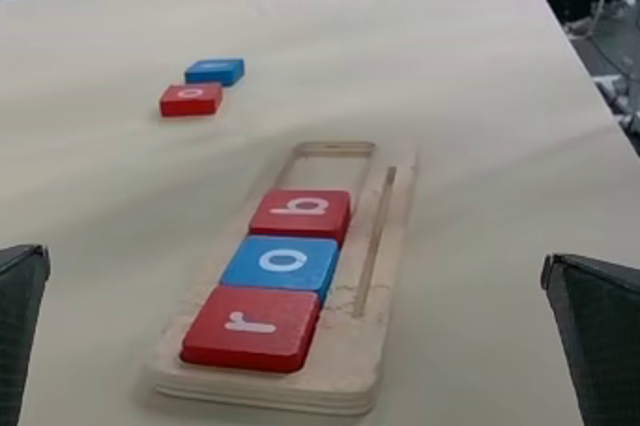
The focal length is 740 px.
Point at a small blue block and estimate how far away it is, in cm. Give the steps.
Position in the image: (221, 71)
Endpoints: (186, 71), (244, 71)
Apparent size = 244 - 186 = 58 px
True size ≈ 3.7 cm
Distance = focal length · true size / apparent size = 740 · 3.7 / 58 = 47.2 cm
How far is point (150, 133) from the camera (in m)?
0.397
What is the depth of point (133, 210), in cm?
31.1
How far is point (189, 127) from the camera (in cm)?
40.0
